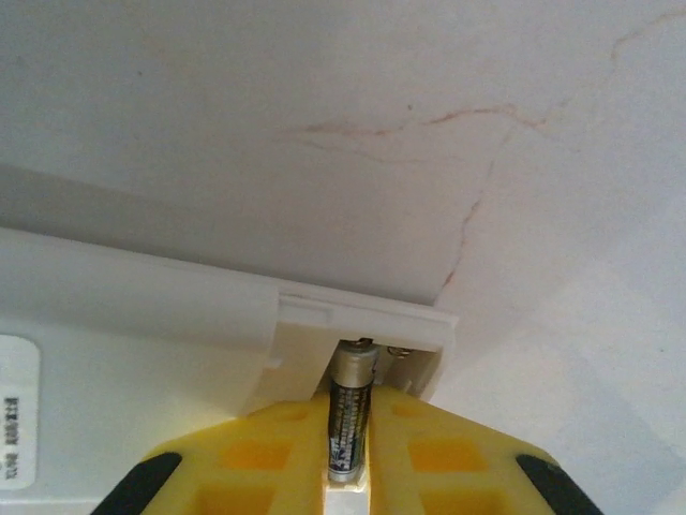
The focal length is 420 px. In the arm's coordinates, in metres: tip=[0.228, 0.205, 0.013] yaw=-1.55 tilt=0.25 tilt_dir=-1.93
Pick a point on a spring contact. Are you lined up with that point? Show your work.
Spring contact: at (398, 351)
Where the gripper would land: (346, 408)
Error right in the image ≈ 0.011 m
Error up in the image ≈ 0.016 m
Image right, in the arm's axes = (cos(yaw), sin(yaw)) = (cos(-1.55), sin(-1.55)) = (0.021, -1.000)
Image up, in the arm's axes = (-sin(yaw), cos(yaw)) = (1.000, 0.021)
Move = error right · image right + error up · image up = 0.011 · (0.021, -1.000) + 0.016 · (1.000, 0.021) = (0.016, -0.011) m
Target = tip + move = (0.228, 0.205) + (0.016, -0.011) = (0.244, 0.194) m
Distance to move = √(0.016² + (-0.011)²) = 0.019 m
Lined up (within 0.02 m)? 0.019 < 0.02, so yes
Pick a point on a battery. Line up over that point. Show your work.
Battery: at (351, 423)
Where the gripper would land: (346, 408)
Error right in the image ≈ 0.000 m
Error up in the image ≈ 0.002 m
Image right, in the arm's axes = (cos(yaw), sin(yaw)) = (cos(-1.55), sin(-1.55)) = (0.021, -1.000)
Image up, in the arm's axes = (-sin(yaw), cos(yaw)) = (1.000, 0.021)
Move = error right · image right + error up · image up = 0.000 · (0.021, -1.000) + 0.002 · (1.000, 0.021) = (0.002, 0.000) m
Target = tip + move = (0.228, 0.205) + (0.002, 0.000) = (0.230, 0.205) m
Distance to move = √(0.002² + 0.000²) = 0.002 m
Lined up before moving (within 0.02 m)? 0.002 < 0.02, so yes
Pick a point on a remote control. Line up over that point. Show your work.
Remote control: at (138, 353)
Where the gripper would land: (346, 408)
Error right in the image ≈ -0.034 m
Error up in the image ≈ 0.034 m
Image right, in the arm's axes = (cos(yaw), sin(yaw)) = (cos(-1.55), sin(-1.55)) = (0.021, -1.000)
Image up, in the arm's axes = (-sin(yaw), cos(yaw)) = (1.000, 0.021)
Move = error right · image right + error up · image up = -0.034 · (0.021, -1.000) + 0.034 · (1.000, 0.021) = (0.033, 0.035) m
Target = tip + move = (0.228, 0.205) + (0.033, 0.035) = (0.261, 0.240) m
Distance to move = √(0.033² + 0.035²) = 0.048 m
Lined up before moving (within 0.02 m)? 0.048 ≥ 0.02, so no
